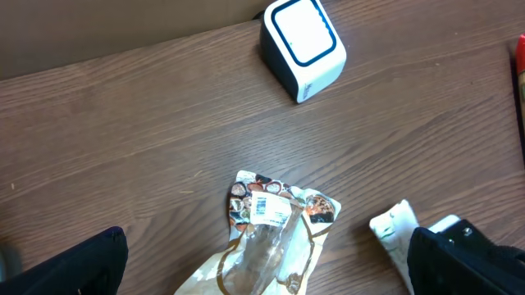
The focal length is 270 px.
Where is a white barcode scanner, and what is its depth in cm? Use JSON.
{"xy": [303, 50], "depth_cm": 35.1}
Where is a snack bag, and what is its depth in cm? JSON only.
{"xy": [283, 215], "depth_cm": 31.9}
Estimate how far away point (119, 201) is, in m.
0.345
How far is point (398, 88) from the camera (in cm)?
43.2
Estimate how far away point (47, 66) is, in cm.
38.6
